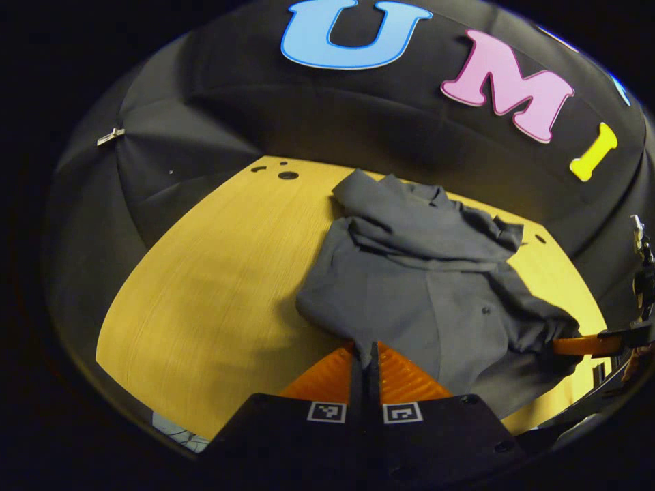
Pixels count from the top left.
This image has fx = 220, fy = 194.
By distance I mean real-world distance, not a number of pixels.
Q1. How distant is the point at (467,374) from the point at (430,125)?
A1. around 577mm

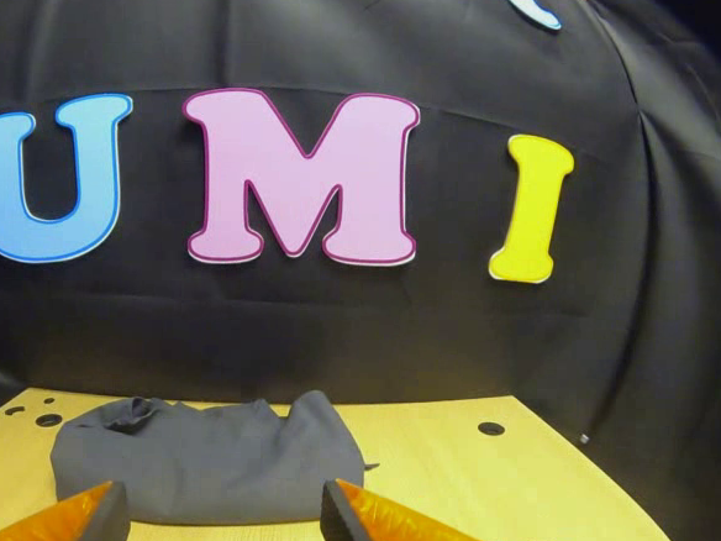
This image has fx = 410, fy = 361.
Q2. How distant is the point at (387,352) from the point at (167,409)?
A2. around 419mm

